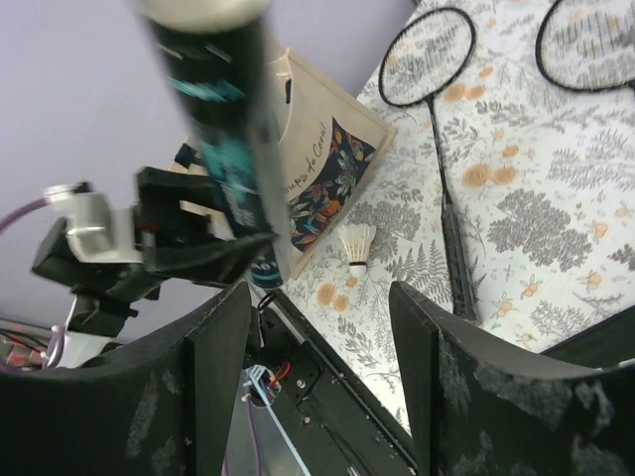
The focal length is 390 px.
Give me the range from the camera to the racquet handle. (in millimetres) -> 475 millimetres
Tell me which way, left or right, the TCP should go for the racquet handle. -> right
